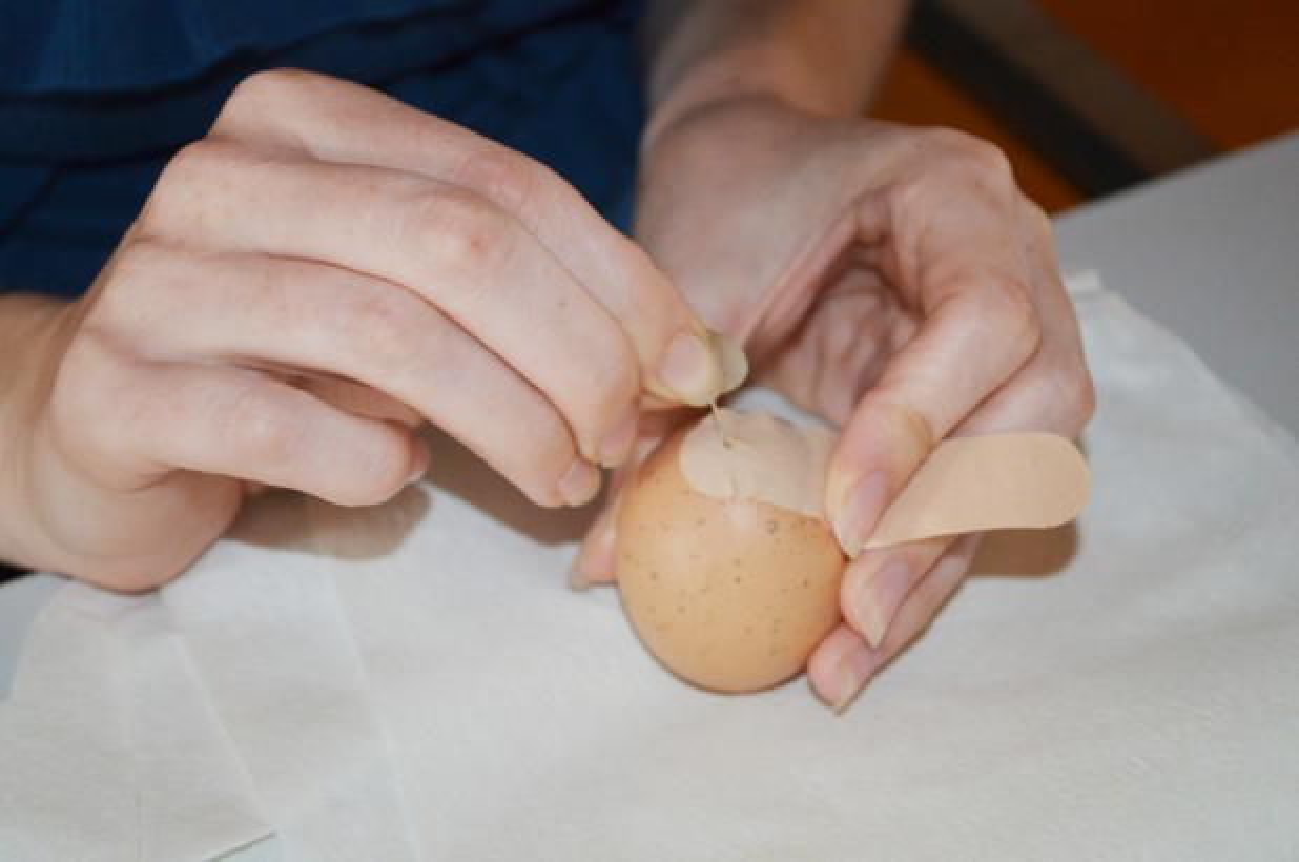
the egg at pixel <730, 551> - width (inches): 1.7
distance from camera to the egg at pixel <730, 551> (inches): 16.0
